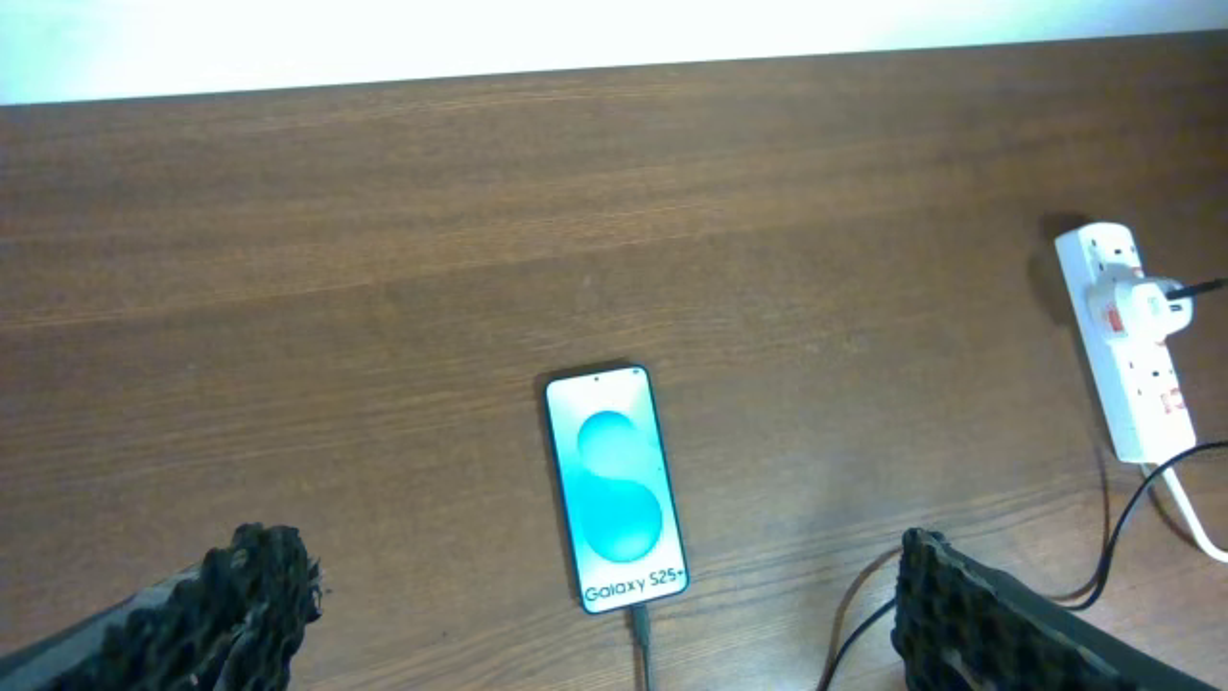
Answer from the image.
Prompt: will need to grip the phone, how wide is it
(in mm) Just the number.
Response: 74

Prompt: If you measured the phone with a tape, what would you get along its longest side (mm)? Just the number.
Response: 156

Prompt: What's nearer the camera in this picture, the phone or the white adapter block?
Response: phone

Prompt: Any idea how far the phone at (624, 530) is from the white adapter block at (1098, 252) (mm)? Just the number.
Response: 477

